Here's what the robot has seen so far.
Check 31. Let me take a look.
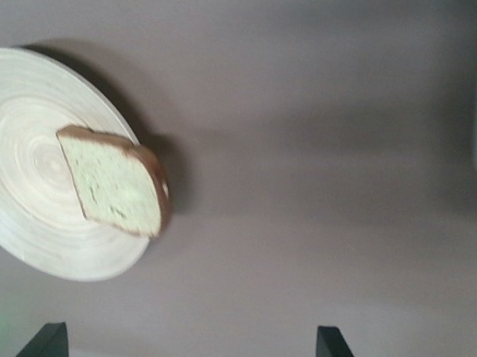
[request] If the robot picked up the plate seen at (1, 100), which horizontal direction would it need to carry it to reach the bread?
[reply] Right.
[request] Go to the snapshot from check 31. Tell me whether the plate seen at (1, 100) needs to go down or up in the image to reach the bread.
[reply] Down.
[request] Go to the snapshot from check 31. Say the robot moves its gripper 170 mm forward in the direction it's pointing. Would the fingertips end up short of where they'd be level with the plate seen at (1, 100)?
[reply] Yes.
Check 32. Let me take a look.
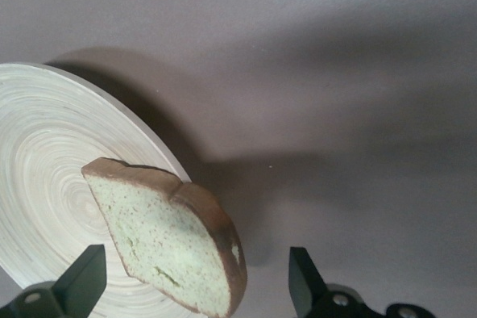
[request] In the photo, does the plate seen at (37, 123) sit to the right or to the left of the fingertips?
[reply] Left.
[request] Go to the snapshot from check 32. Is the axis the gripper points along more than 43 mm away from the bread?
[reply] No.
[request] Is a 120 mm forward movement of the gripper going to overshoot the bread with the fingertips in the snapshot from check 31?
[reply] No.
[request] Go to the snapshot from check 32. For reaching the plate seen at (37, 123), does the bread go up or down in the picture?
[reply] Up.
